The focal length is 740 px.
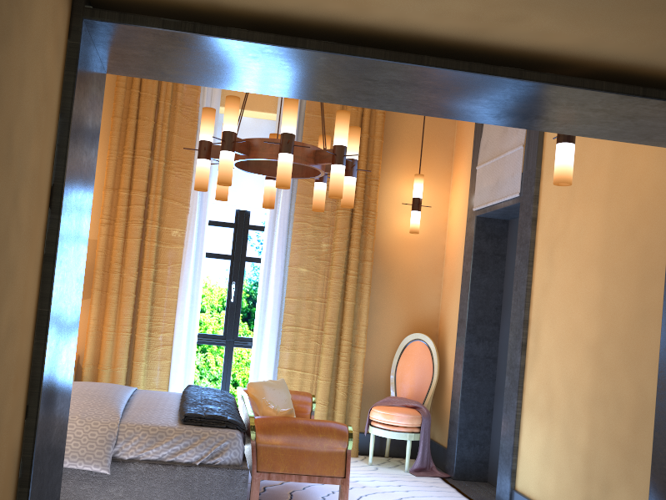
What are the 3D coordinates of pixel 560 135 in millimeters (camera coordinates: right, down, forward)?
(1103, -553, 3671)

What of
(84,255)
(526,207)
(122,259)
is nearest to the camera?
(84,255)

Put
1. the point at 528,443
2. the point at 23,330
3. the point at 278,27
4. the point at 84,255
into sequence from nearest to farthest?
the point at 23,330, the point at 278,27, the point at 84,255, the point at 528,443

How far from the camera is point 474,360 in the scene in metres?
6.09

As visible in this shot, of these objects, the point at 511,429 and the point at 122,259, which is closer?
the point at 511,429

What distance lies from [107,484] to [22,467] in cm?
185

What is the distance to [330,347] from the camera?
6.47 m

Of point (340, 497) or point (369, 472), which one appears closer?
point (340, 497)

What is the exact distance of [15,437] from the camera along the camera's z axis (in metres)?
2.13

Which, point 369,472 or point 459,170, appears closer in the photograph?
point 369,472

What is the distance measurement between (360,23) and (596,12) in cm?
72

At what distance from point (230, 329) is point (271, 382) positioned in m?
1.31

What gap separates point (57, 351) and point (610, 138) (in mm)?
2408

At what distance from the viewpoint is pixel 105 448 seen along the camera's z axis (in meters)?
3.91

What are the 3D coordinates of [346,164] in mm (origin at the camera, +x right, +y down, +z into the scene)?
(86, -561, 4873)

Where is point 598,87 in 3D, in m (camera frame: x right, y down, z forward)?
(0.92, -0.56, 2.64)

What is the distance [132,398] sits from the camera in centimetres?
491

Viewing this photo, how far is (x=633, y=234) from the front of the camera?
3965mm

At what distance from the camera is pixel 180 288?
6.35m

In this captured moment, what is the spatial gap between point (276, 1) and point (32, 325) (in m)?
1.25

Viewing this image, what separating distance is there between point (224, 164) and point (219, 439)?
159cm

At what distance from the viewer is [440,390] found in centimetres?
666

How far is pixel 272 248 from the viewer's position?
6.59m
